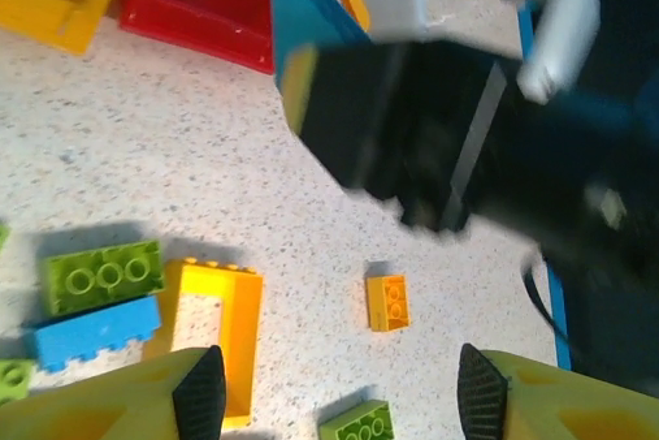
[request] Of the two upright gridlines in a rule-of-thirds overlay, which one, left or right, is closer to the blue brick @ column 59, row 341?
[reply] Left.
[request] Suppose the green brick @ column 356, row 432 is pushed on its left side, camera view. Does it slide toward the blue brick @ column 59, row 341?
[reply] No.
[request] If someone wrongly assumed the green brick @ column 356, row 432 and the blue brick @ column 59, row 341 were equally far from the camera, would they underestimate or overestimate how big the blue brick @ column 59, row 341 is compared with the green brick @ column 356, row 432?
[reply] Overestimate.
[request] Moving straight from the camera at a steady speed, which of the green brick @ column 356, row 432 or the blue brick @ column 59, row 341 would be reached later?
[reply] The green brick.
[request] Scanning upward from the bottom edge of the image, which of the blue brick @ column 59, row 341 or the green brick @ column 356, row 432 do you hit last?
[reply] The blue brick.
